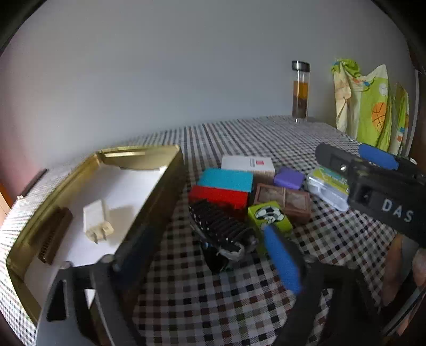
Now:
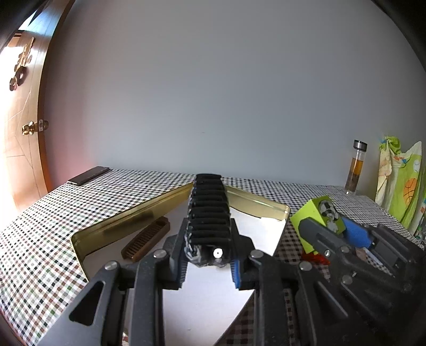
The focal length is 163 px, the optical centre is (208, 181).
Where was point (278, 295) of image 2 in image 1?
on the gripper
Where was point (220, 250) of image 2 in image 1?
moved
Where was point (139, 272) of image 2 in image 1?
on the gripper
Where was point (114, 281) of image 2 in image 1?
on the gripper
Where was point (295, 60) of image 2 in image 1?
out of view
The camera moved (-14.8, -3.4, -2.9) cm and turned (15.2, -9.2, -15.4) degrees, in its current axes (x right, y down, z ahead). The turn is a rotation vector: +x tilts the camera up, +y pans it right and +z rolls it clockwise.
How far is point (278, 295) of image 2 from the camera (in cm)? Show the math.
In image 1: it moves with the camera, so can't triangulate
Depth by eye ≈ 4.8 cm
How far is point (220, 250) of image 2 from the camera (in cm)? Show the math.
In image 1: it moved, so can't triangulate
Depth by eye ≈ 7.4 cm
